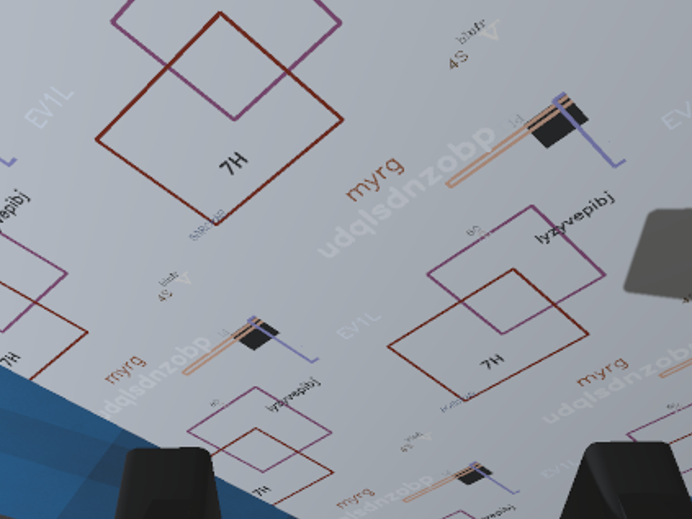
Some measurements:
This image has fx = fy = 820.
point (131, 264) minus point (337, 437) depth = -1.6 inches.
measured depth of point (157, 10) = 5.0 inches.
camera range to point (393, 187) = 6.0 inches.
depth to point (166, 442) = 8.1 inches.
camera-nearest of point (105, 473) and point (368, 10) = Point (368, 10).
